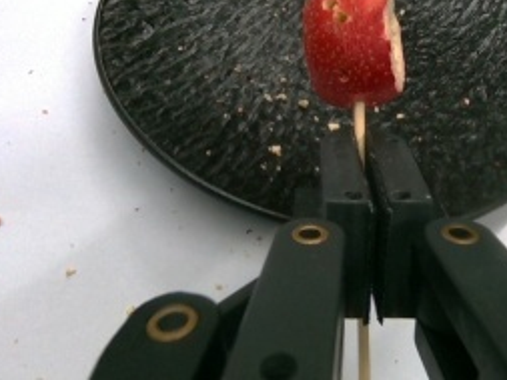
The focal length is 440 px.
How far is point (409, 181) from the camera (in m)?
0.083
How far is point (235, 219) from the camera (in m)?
0.158
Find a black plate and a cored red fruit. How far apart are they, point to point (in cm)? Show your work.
Black plate: pixel (197, 45), depth ≈ 19.0 cm
Cored red fruit: pixel (351, 27), depth ≈ 8.6 cm
Difference in the image plane ≈ 6.2 cm
Depth difference = 19.0 - 8.6 = 10.4 cm
Distance = sqrt(difference in the image plane^2 + depth difference^2) = sqrt(6.2^2 + 10.4^2) = 12.1 cm
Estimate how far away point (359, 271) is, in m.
0.078
